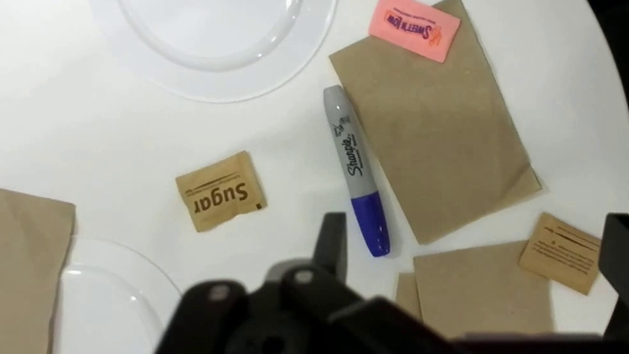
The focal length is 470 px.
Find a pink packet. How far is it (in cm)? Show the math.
Pixel: (410, 24)
Edge pixels: (375, 10), (452, 41)
Size in the image = sqrt((452 - 375)**2 + (41 - 10)**2) = 83 px
Actual size ~ 6.2 cm
Distance = focal length * actual size / size in the image = 470 * 6.2 / 83 = 35.1 cm
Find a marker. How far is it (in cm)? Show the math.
Pixel: (367, 205)
Edge pixels: (332, 86), (382, 255)
Size in the image = sqrt((382 - 332)**2 + (255 - 86)**2) = 176 px
Actual size ~ 13.7 cm
Distance = focal length * actual size / size in the image = 470 * 13.7 / 176 = 36.6 cm
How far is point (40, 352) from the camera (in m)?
0.402
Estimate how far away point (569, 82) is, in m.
0.361
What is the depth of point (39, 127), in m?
0.376
